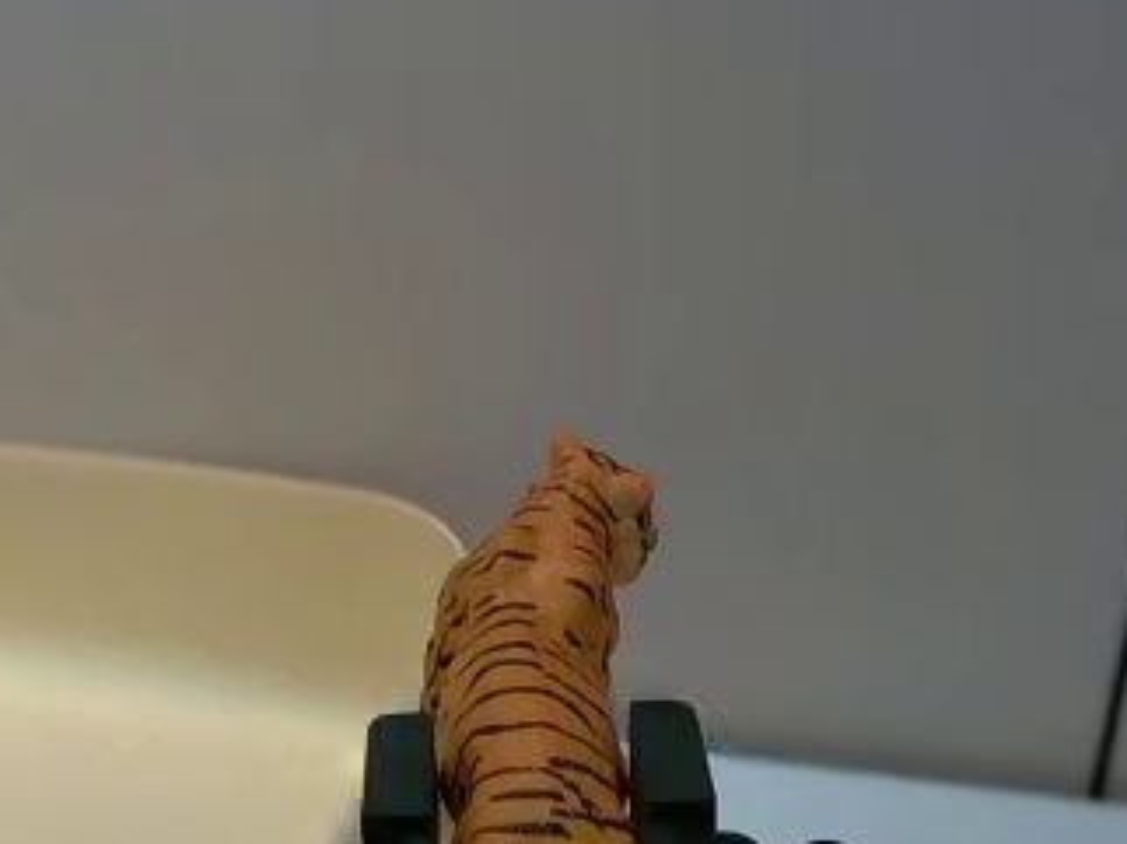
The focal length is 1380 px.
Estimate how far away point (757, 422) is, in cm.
35.4
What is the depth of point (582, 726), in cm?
16.5
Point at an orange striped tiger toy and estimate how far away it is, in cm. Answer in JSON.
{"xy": [533, 691], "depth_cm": 16.6}
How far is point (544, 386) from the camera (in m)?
0.367
